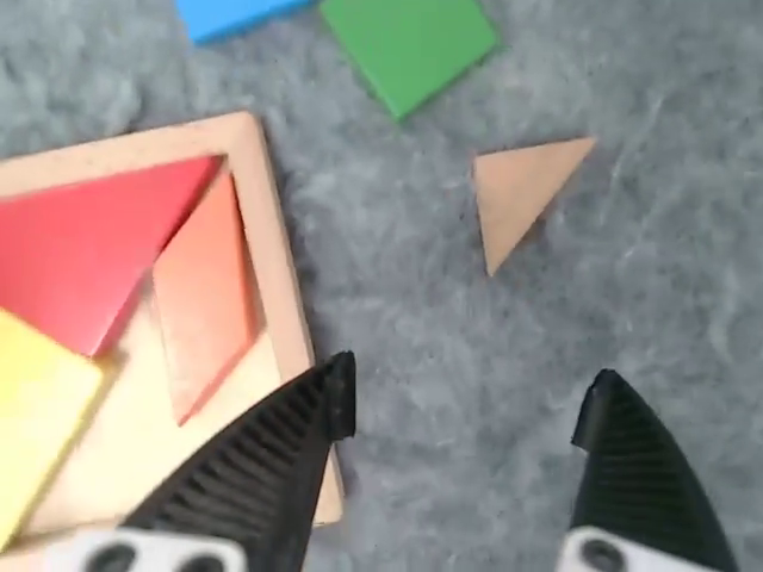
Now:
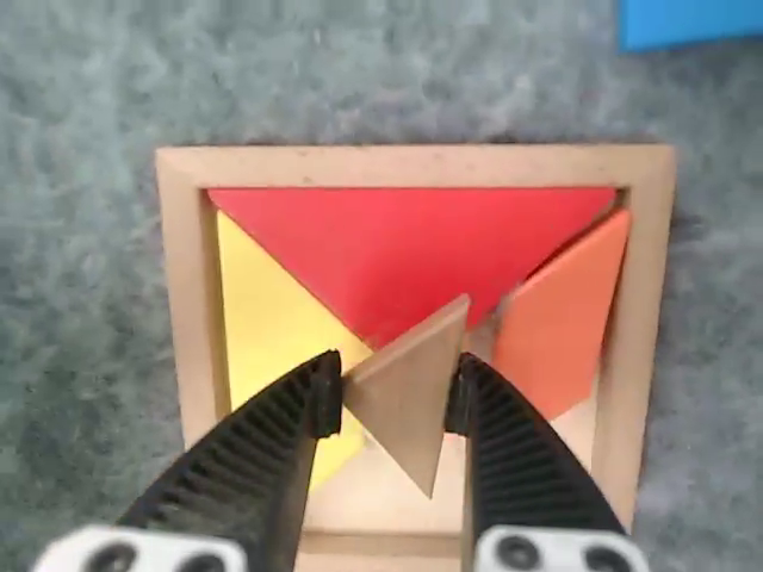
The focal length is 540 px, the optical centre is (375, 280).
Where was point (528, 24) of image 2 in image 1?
[118, 38]
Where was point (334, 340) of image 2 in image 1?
[27, 339]
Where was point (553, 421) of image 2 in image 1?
[234, 371]
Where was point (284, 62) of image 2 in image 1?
out of view
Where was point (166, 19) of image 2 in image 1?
out of view
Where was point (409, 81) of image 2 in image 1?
[35, 104]
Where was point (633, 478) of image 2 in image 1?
hidden
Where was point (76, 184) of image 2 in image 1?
out of view
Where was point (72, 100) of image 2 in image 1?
out of view
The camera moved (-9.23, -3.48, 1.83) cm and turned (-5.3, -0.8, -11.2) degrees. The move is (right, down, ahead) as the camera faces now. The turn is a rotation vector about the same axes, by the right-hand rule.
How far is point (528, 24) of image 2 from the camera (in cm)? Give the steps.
In image 1: (118, 38)
Lens distortion: small
Without the rotation = (118, 38) rotated by (5.3, 0.8, 11.2) degrees = (173, -71)
Disparity in x = 173 - 528 = -355 px
Pixels from centre = 173 - 375 = -202 px
Depth = (focal length * move right - pixels from centre * move ahead) / disparity = (540 * (-9.23) - (-202) * 1.83) / (-355) = (-4984.2 - (-369.66)) / (-355) = -4614.54 / (-355) = 13.0 cm
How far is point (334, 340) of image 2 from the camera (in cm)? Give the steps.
In image 1: (27, 339)
Lens distortion: small
Without the rotation = (27, 339) rotated by (5.3, 0.8, 11.2) degrees = (38, 222)
Disparity in x = 38 - 334 = -296 px
Pixels from centre = 38 - 375 = -337 px
Depth = (focal length * move right - pixels from centre * move ahead) / disparity = (540 * (-9.23) - (-337) * 1.83) / (-296) = (-4984.2 - (-616.71)) / (-296) = -4367.49 / (-296) = 14.8 cm
